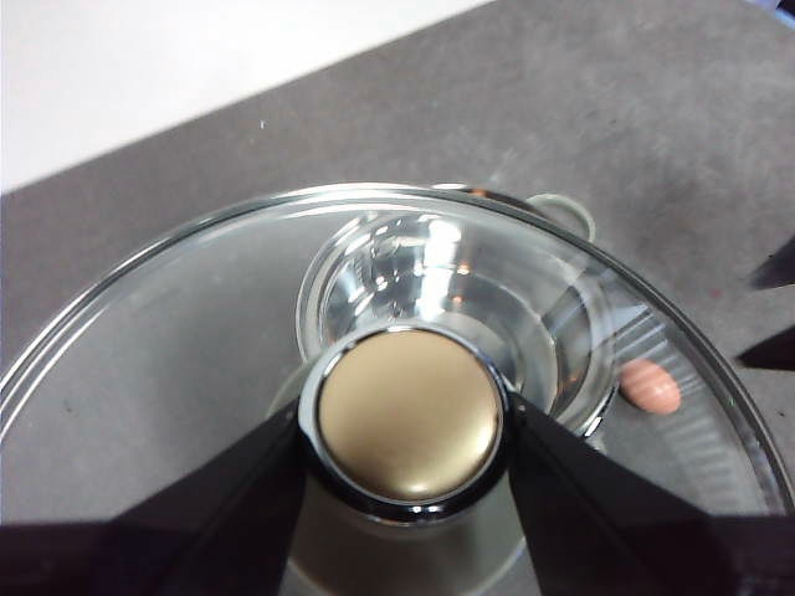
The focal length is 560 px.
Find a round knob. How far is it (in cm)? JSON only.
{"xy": [410, 410], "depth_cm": 10.5}
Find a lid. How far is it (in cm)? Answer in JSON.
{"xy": [172, 356], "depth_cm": 53.4}
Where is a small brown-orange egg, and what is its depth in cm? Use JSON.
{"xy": [650, 385], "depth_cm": 49.6}
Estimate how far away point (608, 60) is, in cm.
77.5
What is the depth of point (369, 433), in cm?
10.2
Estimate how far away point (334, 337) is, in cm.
35.8
